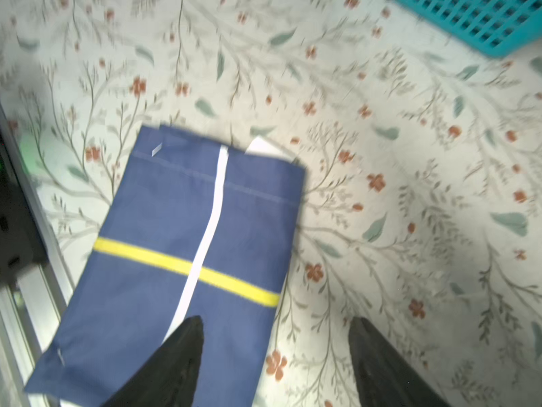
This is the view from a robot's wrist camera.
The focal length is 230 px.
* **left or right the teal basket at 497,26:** Right.
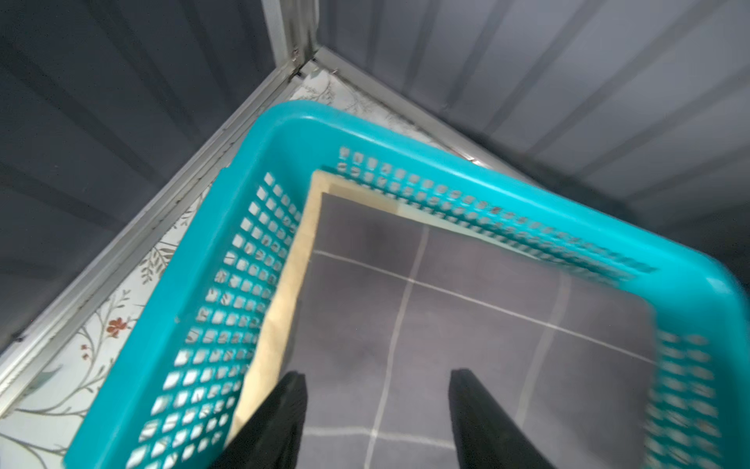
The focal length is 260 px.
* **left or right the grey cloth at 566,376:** Right.
